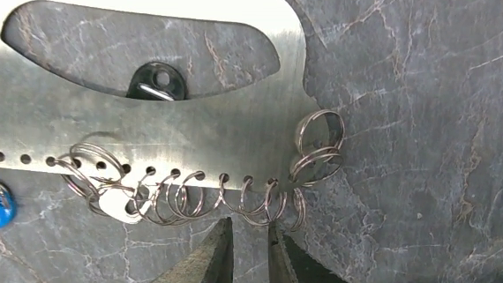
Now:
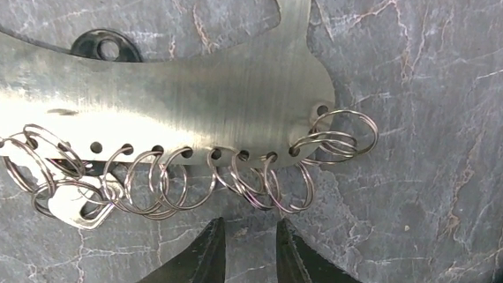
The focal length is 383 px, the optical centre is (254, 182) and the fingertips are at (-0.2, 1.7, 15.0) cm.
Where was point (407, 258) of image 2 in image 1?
[424, 246]
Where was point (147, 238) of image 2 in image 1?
[180, 230]
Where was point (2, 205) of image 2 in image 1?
[63, 205]
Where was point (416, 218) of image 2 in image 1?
[428, 205]
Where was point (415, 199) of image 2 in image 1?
[424, 187]
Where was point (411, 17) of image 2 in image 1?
[396, 20]
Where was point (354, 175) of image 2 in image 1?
[360, 167]
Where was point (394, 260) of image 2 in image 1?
[410, 248]
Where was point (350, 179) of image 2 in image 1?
[357, 170]
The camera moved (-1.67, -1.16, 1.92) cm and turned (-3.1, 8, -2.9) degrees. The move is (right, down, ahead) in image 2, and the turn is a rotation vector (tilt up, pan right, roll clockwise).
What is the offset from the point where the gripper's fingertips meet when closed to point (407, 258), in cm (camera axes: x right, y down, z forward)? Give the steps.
Same point in image 1: (424, 246)
Lens distortion: small
Without the rotation = (424, 246) rotated by (3.1, -8, 2.9) degrees = (360, 229)
Shift in x = 360 − 407 = -47 px
Pixels from centre = 360 − 254 = 106 px
Depth = (focal length × move right − pixels from centre × move ahead) / shift = (383 × (-1.67) − 106 × 1.92) / (-47) = (-639.61 − 203.52) / (-47) = -843.13 / (-47) = 17.9 cm
Right of the camera = (x − centre x) × depth / focal length = (407 − 254) × 17.9 / 383 = 7.2 cm
Down from the camera = (y − centre y) × depth / focal length = (258 − 182) × 17.9 / 383 = 3.6 cm
From the fingertips = (right, down, depth) − fingertips = (7.2, 3.6, 17.9) − (-0.2, 1.7, 15.0) = (7.4, 1.9, 2.9) cm
Between the fingers? no
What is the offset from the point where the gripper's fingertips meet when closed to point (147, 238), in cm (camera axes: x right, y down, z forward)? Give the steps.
Same point in image 1: (180, 230)
Lens distortion: small
Without the rotation = (180, 230) rotated by (3.1, -8, 2.9) degrees = (121, 205)
Shift in y = 205 − 238 = -33 px
Pixels from centre = 205 − 182 = 23 px
Depth = (focal length × move down − pixels from centre × move ahead) / shift = (383 × (-1.16) − 23 × 1.92) / (-33) = (-444.28 − 44.16) / (-33) = -488.44 / (-33) = 14.8 cm
Right of the camera = (x − centre x) × depth / focal length = (147 − 254) × 14.8 / 383 = -4.1 cm
Down from the camera = (y − centre y) × depth / focal length = (238 − 182) × 14.8 / 383 = 2.2 cm
From the fingertips = (right, down, depth) − fingertips = (-4.1, 2.2, 14.8) − (-0.2, 1.7, 15.0) = (-3.9, 0.5, -0.2) cm
Between the fingers? maybe
